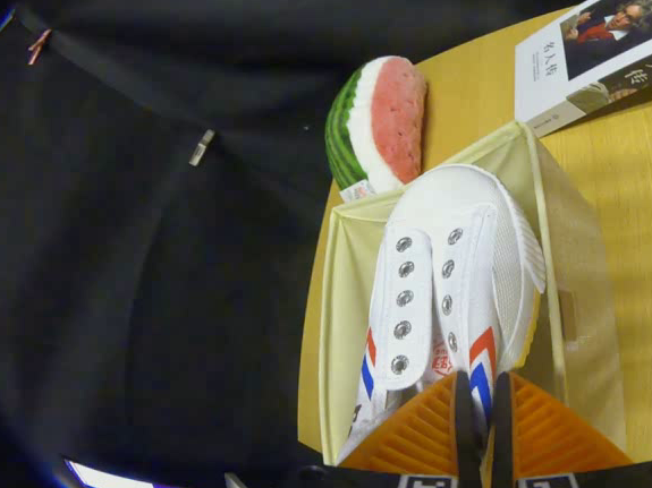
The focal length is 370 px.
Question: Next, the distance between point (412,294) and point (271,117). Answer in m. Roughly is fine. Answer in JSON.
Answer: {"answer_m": 0.91}

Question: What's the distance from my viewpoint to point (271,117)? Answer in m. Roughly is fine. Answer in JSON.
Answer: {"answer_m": 0.95}

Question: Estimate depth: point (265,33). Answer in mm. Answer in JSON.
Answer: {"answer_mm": 704}

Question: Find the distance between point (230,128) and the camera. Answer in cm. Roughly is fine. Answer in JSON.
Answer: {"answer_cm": 99}

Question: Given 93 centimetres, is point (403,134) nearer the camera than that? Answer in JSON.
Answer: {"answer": true}

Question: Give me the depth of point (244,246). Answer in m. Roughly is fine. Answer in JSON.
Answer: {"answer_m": 1.03}

